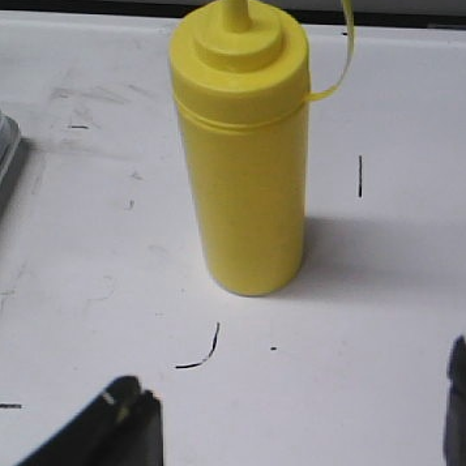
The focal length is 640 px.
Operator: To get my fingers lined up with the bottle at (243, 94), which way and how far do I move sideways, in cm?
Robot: 2.2 cm to the left.
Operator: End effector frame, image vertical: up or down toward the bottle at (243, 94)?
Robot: Up.
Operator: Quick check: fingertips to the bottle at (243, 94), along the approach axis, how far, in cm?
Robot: 16.7 cm.
